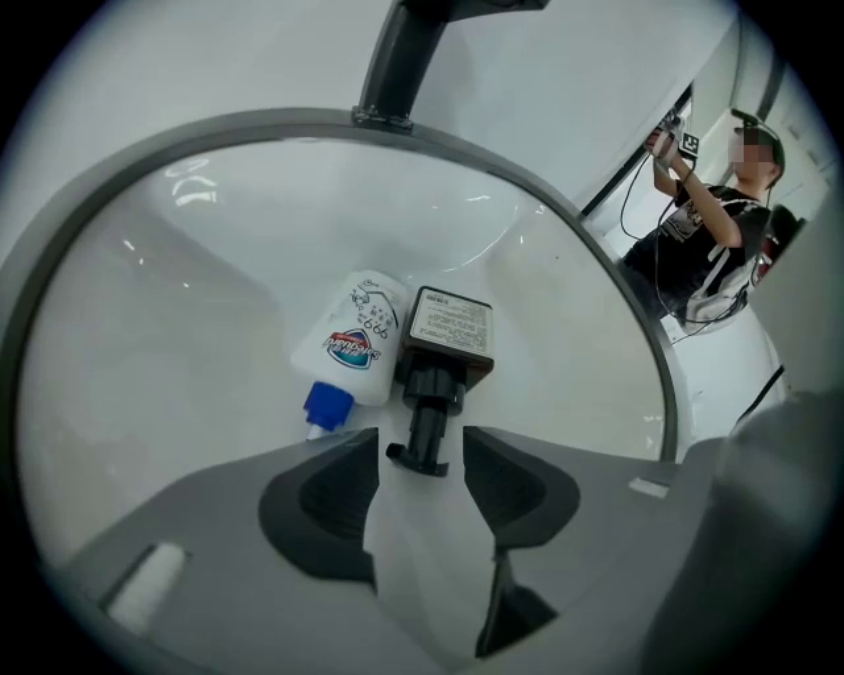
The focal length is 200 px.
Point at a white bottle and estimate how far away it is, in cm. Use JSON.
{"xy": [355, 344], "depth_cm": 13.4}
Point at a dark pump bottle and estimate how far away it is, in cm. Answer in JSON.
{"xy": [446, 336], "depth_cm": 14.6}
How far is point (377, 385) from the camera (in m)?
0.133
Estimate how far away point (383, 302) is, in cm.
16.5
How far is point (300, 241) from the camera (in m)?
0.145
